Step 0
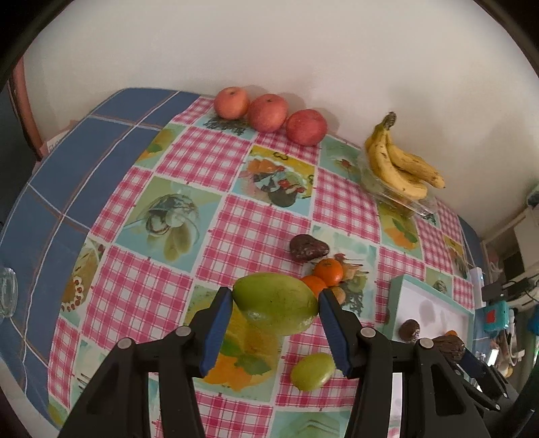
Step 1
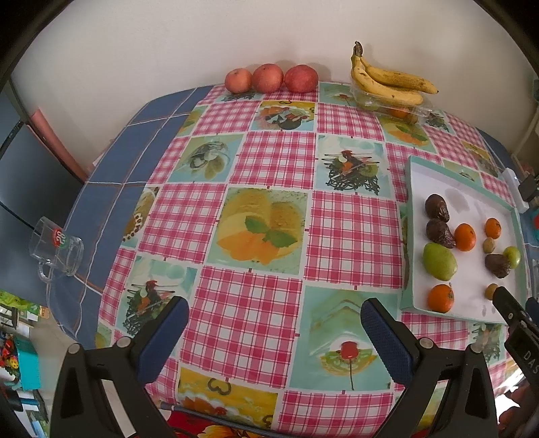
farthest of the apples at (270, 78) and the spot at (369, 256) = The apples at (270, 78).
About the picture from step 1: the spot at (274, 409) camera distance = 16.4 cm.
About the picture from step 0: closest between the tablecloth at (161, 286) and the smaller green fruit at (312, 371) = The smaller green fruit.
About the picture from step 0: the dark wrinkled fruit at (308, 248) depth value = 24.5 cm.
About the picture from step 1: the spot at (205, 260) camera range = 25.2 cm.
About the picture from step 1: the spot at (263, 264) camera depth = 24.3 cm.
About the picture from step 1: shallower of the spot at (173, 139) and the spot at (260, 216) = The spot at (260, 216).
